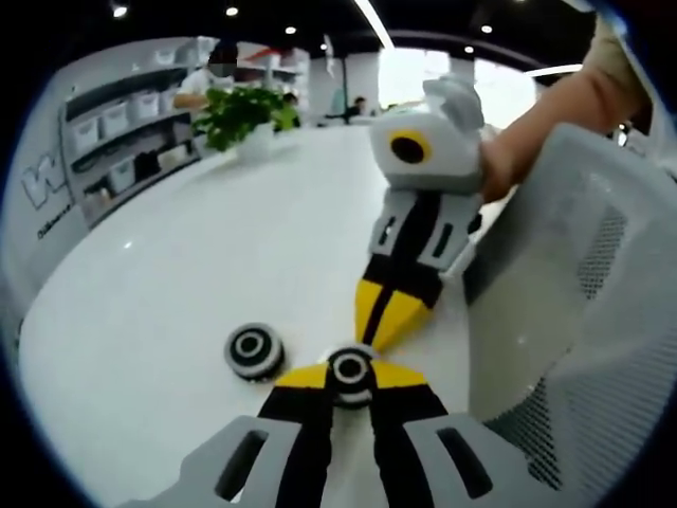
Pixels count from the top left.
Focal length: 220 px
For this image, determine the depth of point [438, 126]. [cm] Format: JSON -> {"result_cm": 10.6}
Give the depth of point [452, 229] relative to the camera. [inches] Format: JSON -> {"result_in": 5.5}
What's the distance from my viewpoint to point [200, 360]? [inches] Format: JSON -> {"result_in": 5.5}
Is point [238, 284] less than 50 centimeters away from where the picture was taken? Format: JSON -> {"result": true}
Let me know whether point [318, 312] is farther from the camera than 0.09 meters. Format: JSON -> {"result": true}
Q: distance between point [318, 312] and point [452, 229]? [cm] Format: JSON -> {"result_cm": 12.0}
